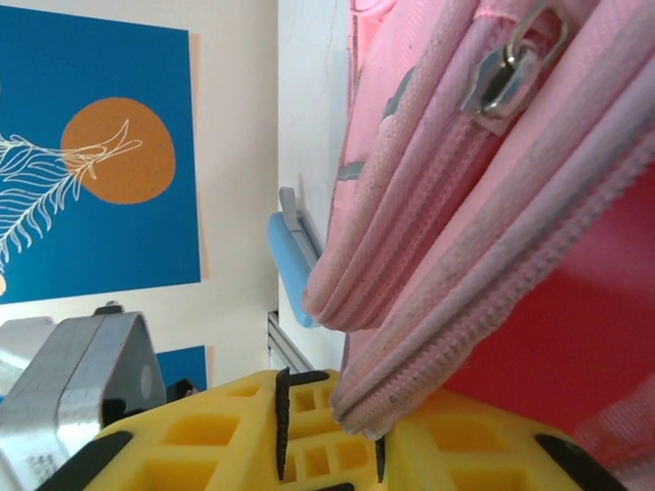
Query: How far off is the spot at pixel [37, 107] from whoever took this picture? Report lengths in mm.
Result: 564 mm from the camera.
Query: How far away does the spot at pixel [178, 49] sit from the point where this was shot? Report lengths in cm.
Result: Its depth is about 62.4 cm.
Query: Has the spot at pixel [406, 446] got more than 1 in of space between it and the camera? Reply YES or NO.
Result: YES.
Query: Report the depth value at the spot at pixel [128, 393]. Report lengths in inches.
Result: Depth: 4.6 in.
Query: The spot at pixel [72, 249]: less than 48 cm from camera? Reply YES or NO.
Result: NO.
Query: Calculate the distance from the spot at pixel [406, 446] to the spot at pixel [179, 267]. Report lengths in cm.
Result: Roughly 68.7 cm.
